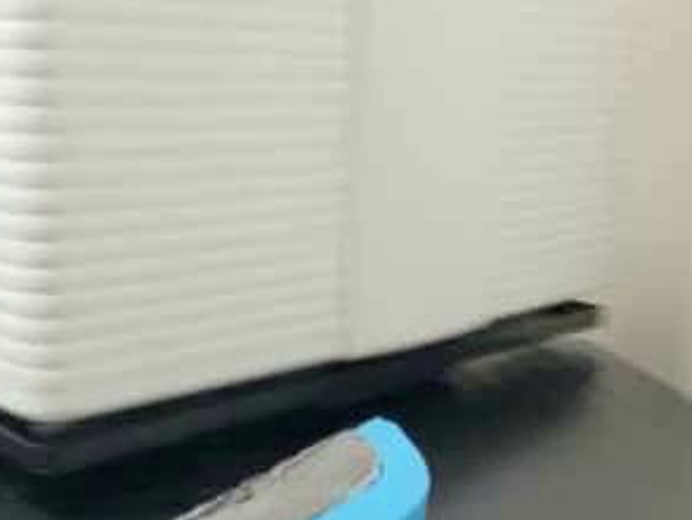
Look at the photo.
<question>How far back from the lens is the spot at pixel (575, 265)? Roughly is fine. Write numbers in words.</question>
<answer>Four hundred sixty-eight millimetres</answer>
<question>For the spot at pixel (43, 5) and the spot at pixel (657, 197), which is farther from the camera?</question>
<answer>The spot at pixel (657, 197)</answer>
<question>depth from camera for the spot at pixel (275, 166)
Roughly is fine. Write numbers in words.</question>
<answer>Three hundred thirty-eight millimetres</answer>
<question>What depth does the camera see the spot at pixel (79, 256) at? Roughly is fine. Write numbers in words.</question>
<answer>Two hundred ninety-three millimetres</answer>
